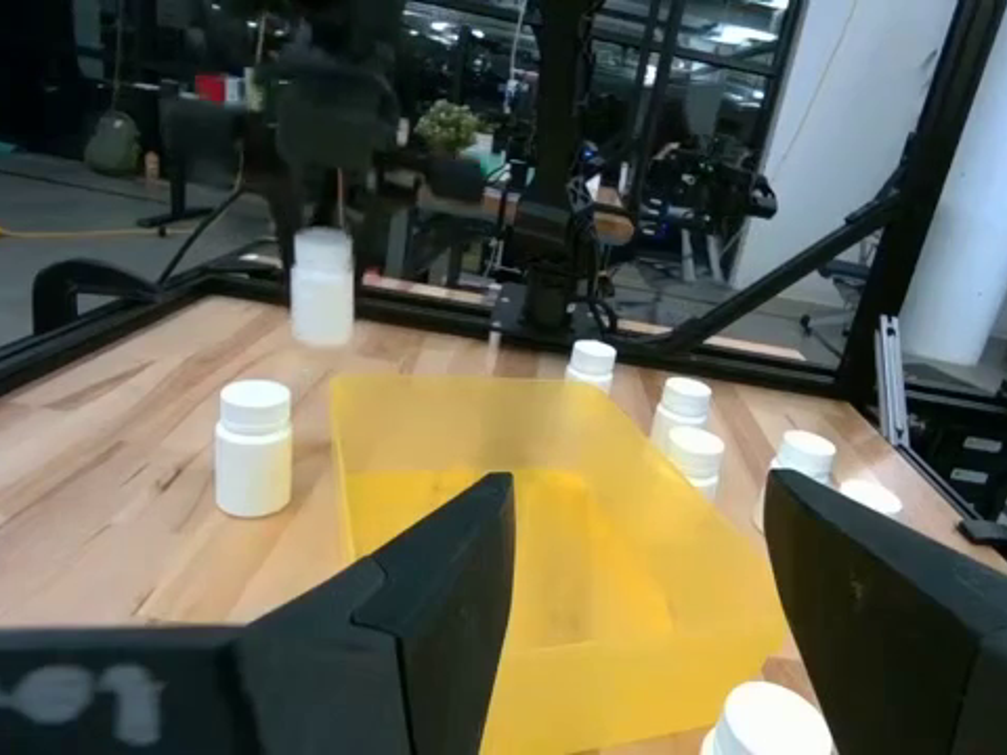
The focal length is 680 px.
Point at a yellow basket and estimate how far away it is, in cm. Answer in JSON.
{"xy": [626, 684], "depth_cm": 26.7}
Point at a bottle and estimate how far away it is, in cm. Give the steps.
Position in the image: (252, 460)
Edges: (252, 380), (252, 516)
Span in pixels = 516 - 380 = 136 px
True span ≈ 7.7 cm
Distance = focal length · true span / span in pixels = 680 · 7.7 / 136 = 38.5 cm
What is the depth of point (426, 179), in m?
0.424
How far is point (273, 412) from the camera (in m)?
0.367
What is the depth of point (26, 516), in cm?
34.6
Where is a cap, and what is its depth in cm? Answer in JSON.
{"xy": [256, 399], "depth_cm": 36.7}
